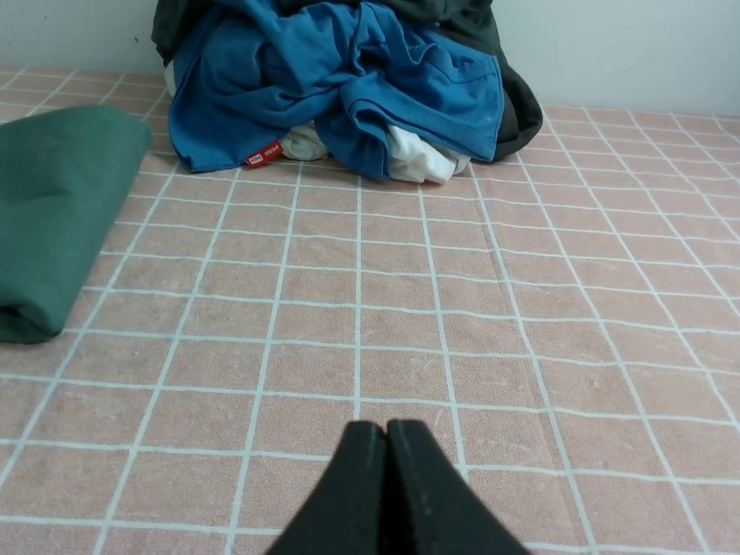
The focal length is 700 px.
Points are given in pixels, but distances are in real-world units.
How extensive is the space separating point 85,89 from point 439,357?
45.8 cm

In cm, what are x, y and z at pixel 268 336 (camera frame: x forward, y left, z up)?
(38.8, 5.7, -3.3)

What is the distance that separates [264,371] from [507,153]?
38.7 centimetres

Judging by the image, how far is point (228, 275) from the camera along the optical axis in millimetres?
439

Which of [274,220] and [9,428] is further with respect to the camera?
[274,220]

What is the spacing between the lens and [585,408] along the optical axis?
366mm

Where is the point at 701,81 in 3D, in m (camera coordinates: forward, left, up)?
(0.829, -0.386, 0.229)

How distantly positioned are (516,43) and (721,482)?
0.592 meters

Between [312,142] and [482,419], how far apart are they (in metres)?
0.333

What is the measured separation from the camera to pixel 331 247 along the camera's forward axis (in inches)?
19.02

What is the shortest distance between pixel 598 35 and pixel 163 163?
0.510m

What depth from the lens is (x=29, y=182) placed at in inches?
16.36

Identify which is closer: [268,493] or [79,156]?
[268,493]

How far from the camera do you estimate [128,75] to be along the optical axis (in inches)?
27.56

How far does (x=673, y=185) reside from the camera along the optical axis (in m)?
0.636

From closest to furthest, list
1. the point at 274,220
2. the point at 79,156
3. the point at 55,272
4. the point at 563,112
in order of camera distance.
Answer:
the point at 55,272 → the point at 79,156 → the point at 274,220 → the point at 563,112

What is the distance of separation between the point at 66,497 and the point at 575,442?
23.2 cm

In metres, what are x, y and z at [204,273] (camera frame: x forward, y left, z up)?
(0.438, 0.104, 0.003)

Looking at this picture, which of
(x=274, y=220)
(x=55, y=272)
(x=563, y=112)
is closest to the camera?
(x=55, y=272)

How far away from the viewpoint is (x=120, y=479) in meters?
0.293

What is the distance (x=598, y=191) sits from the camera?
61.2 centimetres

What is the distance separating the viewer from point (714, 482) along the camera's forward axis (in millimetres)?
329

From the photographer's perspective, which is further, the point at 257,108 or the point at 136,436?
the point at 257,108
